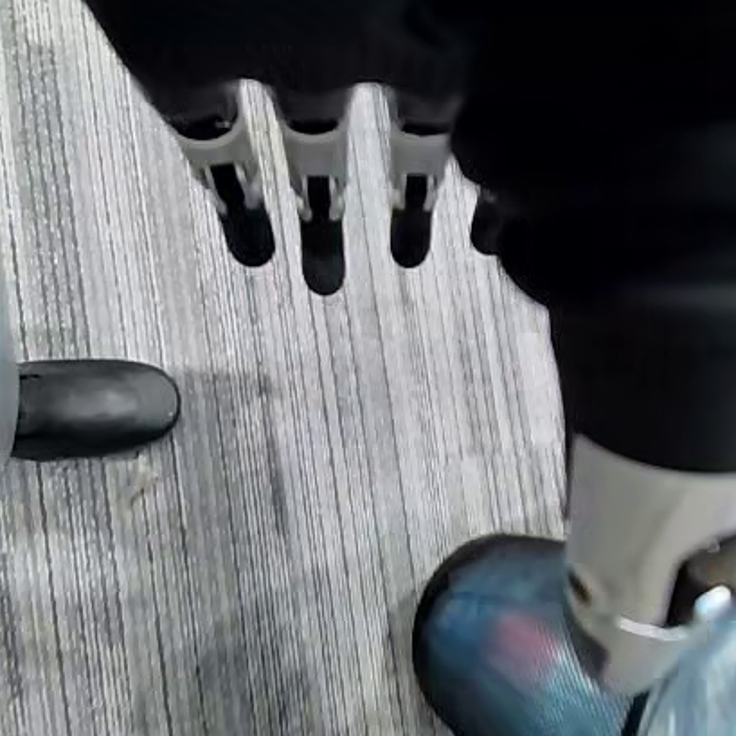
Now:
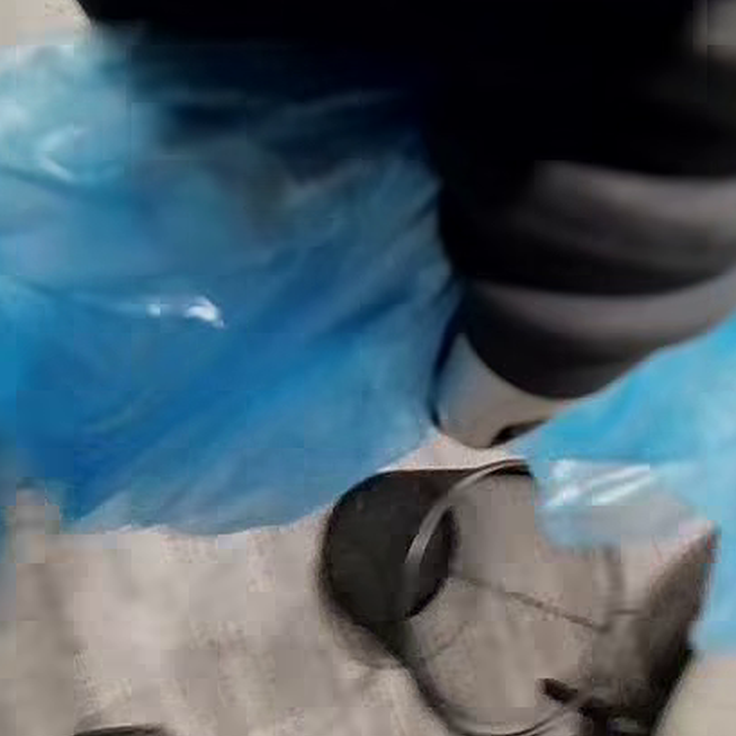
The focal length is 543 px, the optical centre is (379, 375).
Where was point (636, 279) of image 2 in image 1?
on the gripper
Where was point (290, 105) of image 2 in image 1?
moved
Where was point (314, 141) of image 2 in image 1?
moved
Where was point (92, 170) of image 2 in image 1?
out of view
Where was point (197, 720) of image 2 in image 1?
out of view
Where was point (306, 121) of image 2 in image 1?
moved
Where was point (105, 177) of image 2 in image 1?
out of view
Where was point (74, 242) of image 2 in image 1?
out of view
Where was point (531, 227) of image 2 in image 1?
on the gripper
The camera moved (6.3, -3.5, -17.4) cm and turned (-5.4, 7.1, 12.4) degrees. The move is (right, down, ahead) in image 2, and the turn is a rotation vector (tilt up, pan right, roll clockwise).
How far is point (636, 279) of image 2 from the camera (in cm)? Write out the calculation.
In image 1: it moves with the camera, so can't triangulate
Depth: about 6.1 cm
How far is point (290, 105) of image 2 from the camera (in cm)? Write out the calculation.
In image 1: it moved, so can't triangulate
Depth: about 7.2 cm
